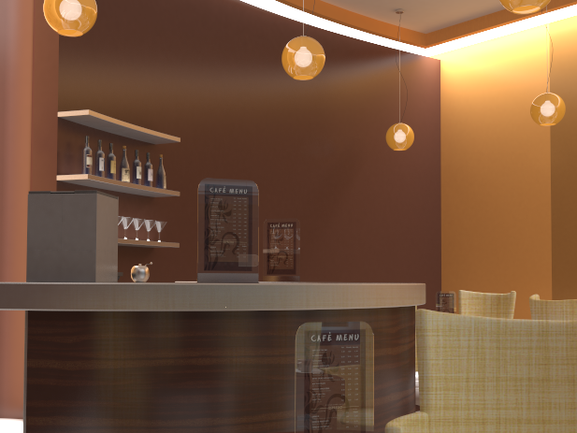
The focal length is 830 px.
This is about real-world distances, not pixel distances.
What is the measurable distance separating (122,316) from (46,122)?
3206 millimetres

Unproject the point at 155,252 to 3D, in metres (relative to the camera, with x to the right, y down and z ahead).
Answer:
(-1.11, 0.30, 6.88)

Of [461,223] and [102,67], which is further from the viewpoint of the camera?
[461,223]

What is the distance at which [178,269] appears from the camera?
7.14 m

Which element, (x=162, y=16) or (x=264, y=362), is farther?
(x=162, y=16)

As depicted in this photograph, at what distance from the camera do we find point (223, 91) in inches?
306

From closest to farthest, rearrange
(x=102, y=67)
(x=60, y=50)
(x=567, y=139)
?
1. (x=60, y=50)
2. (x=102, y=67)
3. (x=567, y=139)

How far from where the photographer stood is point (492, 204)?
950 cm

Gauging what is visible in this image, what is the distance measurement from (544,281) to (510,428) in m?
6.44

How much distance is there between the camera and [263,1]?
27.2 feet

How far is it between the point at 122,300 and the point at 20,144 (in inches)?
163

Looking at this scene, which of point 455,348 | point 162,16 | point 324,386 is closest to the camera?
point 324,386

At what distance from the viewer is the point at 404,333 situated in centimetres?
378

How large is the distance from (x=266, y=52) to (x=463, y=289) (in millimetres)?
3652

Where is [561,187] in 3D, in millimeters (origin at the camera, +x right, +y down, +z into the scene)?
(2859, -301, 8809)

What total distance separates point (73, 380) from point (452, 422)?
4.37ft

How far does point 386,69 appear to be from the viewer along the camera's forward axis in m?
9.63

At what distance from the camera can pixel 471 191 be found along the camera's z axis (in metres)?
9.73

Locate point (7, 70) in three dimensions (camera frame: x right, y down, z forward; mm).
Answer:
(-2280, -1185, 6705)

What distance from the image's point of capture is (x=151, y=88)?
691 centimetres

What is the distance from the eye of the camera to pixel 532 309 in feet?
19.6

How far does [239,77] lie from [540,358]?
566 centimetres

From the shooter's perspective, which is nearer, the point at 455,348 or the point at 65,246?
the point at 455,348
